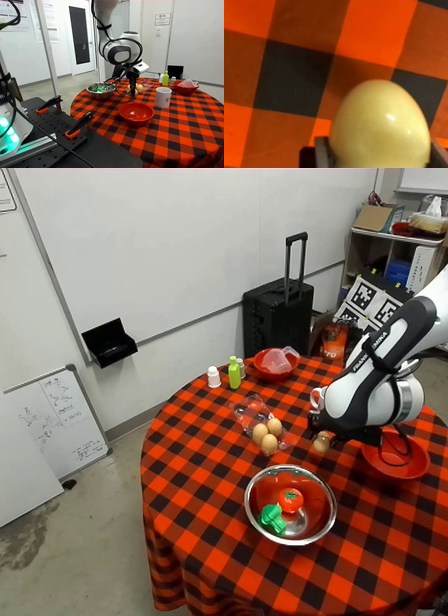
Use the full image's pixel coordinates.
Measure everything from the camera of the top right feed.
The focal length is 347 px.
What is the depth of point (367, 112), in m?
0.149
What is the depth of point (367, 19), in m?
0.197
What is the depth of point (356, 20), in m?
0.196
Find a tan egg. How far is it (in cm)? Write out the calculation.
Location: (380, 127)
Endpoints: (335, 159), (430, 145)
Span in pixels = √((430 - 335)² + (159 - 145)²) = 96 px
Physical span ≈ 4.2 cm
Distance from the camera = focal length × physical span / span in pixels = 347 × 4.2 / 96 = 15.2 cm
